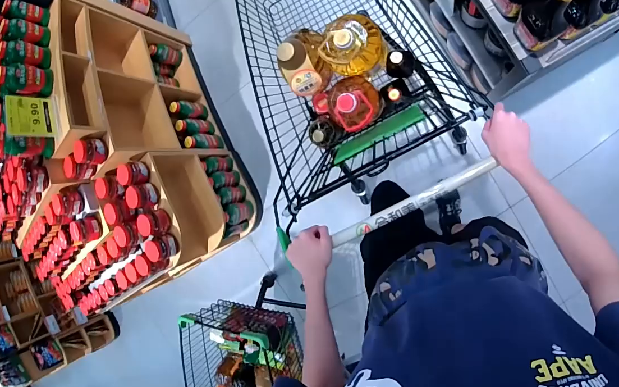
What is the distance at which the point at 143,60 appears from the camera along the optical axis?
1.403m

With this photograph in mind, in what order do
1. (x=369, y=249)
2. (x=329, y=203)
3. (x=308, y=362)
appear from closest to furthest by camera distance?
1. (x=308, y=362)
2. (x=369, y=249)
3. (x=329, y=203)

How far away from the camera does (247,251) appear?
6.208 feet

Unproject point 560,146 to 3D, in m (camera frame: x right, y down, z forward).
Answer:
(1.113, -0.187, 1.242)

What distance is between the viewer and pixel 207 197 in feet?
4.716

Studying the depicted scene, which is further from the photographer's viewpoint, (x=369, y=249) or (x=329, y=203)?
(x=329, y=203)

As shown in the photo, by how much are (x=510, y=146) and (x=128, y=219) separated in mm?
1209

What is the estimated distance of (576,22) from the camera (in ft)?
1.417

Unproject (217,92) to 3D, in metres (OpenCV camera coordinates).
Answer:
(-0.531, -0.534, 1.825)

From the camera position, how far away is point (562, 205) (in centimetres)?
39.4

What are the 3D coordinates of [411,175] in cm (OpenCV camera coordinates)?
(46.7, -8.0, 154.1)

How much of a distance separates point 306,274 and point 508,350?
16.69 inches

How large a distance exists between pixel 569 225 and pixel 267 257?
5.244 feet

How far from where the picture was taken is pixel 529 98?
3.980ft

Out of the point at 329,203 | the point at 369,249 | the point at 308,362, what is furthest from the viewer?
the point at 329,203

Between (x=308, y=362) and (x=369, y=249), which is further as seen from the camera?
(x=369, y=249)

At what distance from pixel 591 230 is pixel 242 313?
4.030ft

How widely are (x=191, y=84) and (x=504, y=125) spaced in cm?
174.3

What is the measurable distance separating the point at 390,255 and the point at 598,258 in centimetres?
50.3

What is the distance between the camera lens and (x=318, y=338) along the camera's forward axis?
571 millimetres

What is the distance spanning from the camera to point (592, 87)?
1.131m

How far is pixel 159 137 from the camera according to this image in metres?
1.391
